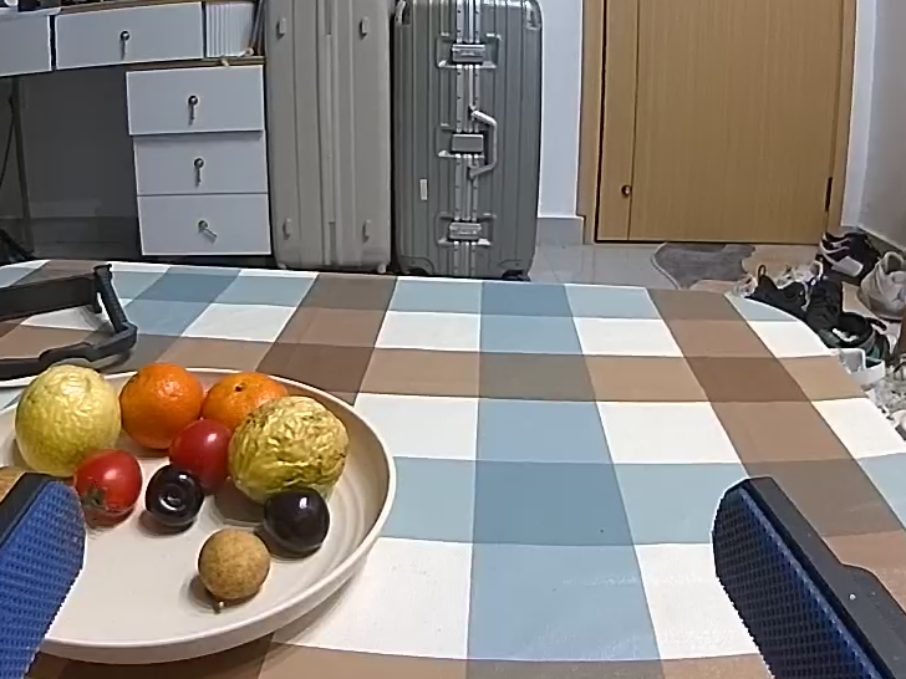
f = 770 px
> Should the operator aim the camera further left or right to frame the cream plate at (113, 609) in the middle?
Left.
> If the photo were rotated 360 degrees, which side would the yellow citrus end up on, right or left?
Left.
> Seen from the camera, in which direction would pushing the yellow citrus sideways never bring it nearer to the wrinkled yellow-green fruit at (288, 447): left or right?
Left.
